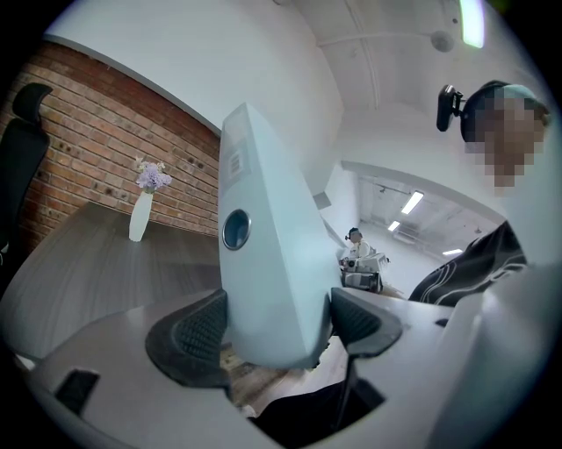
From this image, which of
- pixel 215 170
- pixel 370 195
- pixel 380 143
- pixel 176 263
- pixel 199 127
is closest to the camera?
pixel 176 263

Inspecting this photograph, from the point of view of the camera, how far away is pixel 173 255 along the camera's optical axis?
1.631ft

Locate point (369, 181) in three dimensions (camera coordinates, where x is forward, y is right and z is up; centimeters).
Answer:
(301.7, 232.7, 109.5)

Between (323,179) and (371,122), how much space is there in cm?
117.0

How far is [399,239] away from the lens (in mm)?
4334

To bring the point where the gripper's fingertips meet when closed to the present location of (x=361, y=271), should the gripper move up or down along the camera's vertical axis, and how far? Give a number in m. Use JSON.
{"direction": "down", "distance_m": 0.061}

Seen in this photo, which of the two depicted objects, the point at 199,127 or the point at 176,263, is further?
the point at 199,127

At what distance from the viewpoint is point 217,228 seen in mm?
1027

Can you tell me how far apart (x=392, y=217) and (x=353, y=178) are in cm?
249.3

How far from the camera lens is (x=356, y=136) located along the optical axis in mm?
1451

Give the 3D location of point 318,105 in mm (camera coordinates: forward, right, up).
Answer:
(1145, 417, 1303)

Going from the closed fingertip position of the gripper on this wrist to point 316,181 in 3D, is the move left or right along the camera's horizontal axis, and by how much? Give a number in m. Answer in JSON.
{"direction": "right", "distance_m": 0.421}

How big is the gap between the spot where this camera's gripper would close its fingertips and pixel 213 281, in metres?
0.525

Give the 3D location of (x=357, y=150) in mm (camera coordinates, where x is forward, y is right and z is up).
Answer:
(1420, 983, 933)

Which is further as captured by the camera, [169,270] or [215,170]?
[215,170]

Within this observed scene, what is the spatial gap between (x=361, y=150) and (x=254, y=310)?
1942 mm

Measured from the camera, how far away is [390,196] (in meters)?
2.995

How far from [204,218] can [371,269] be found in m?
1.031

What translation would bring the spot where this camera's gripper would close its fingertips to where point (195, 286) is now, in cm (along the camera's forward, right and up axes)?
(30.7, -32.4, -18.1)

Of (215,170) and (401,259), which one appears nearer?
(215,170)

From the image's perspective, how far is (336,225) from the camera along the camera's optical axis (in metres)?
2.980

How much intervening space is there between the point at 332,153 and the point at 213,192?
1.456 meters

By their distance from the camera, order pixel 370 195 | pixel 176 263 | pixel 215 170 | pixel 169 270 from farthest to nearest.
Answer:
pixel 370 195 → pixel 215 170 → pixel 176 263 → pixel 169 270

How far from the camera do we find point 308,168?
142.4cm

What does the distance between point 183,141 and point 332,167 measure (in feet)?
4.810

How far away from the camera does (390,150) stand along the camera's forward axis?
1.184 metres

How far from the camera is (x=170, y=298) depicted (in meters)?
0.293
